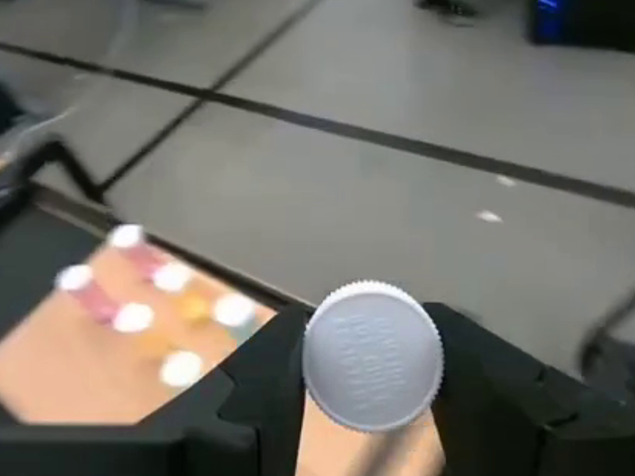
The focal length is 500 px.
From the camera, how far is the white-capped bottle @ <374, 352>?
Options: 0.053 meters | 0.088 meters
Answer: 0.088 meters
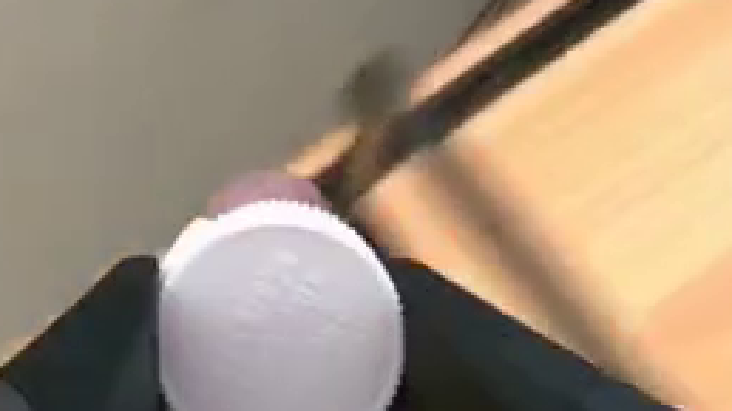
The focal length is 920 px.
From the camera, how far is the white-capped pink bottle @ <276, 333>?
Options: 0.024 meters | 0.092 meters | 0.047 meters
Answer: 0.092 meters
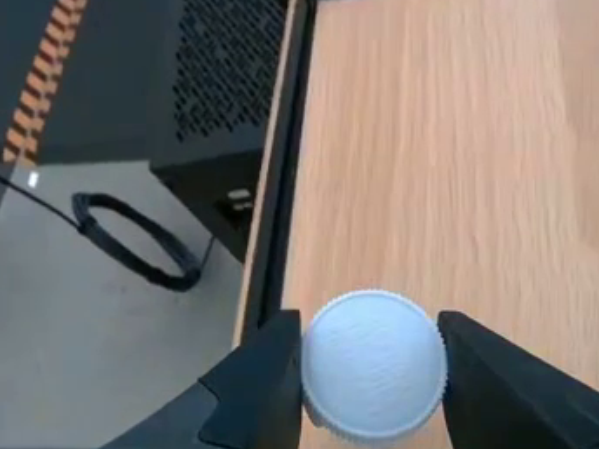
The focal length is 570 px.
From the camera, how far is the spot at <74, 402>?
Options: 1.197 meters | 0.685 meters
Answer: 1.197 meters
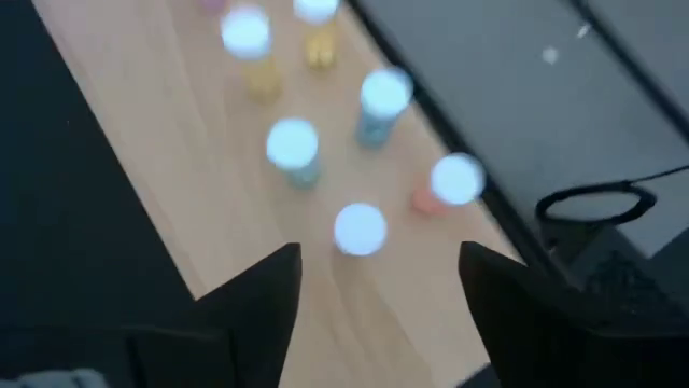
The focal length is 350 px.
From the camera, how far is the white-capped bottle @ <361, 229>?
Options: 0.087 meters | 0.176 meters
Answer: 0.176 meters
